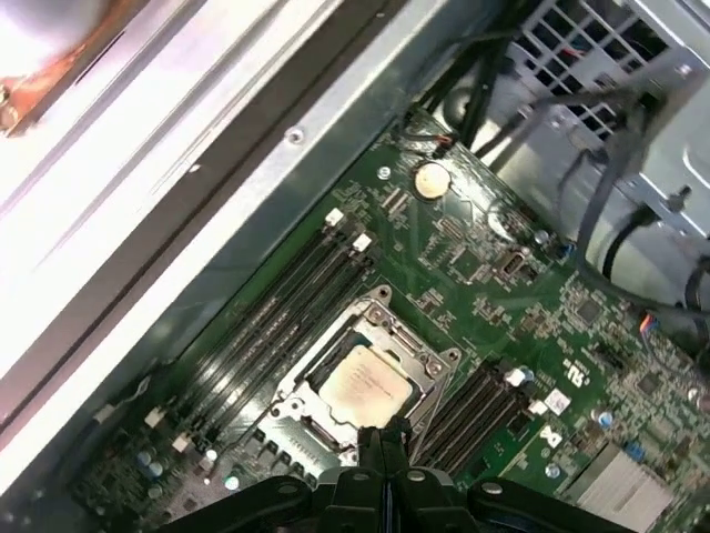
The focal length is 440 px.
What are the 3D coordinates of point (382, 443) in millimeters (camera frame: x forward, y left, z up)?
(141, -9, -55)

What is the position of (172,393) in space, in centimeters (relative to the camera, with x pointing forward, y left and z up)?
(25.5, 10.6, -7.1)

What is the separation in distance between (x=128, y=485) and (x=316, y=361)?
13.5 centimetres

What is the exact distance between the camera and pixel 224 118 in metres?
0.276

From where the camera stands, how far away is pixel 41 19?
25.5cm

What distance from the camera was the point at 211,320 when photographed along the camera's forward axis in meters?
0.256

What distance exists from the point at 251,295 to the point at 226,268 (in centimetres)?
6.7

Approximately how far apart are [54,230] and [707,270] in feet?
1.364

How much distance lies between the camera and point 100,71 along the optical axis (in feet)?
0.894

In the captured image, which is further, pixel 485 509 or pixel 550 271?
pixel 550 271

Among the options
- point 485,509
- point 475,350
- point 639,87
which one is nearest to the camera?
point 485,509

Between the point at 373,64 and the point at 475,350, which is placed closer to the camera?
the point at 373,64

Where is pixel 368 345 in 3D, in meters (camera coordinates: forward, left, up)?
(0.254, -0.009, -0.042)

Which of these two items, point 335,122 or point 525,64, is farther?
point 525,64

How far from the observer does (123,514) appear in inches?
9.93

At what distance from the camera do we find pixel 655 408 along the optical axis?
10.51 inches

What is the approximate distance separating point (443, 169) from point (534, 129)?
7.3cm

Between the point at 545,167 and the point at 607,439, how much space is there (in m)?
0.173

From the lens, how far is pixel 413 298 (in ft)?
0.856

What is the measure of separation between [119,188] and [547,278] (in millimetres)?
269

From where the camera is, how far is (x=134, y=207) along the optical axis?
0.897 feet

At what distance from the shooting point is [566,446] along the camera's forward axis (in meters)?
0.265

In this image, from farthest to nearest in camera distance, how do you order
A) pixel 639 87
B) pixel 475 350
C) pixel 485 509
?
pixel 475 350, pixel 639 87, pixel 485 509
